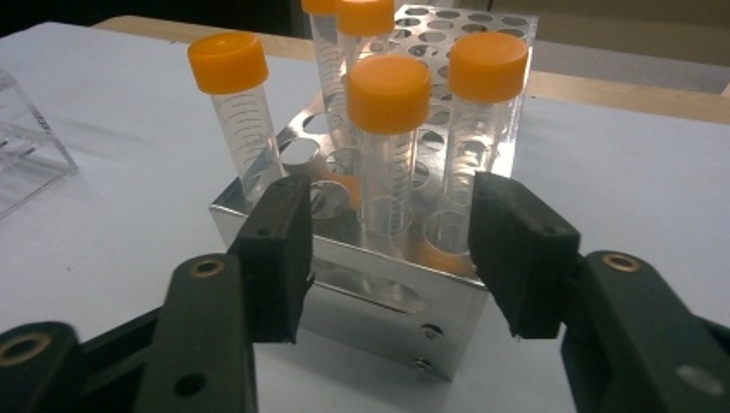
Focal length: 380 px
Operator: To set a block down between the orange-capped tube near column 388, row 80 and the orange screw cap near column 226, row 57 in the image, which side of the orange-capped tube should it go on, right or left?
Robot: Left.
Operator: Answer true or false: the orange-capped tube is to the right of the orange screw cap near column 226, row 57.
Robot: True.
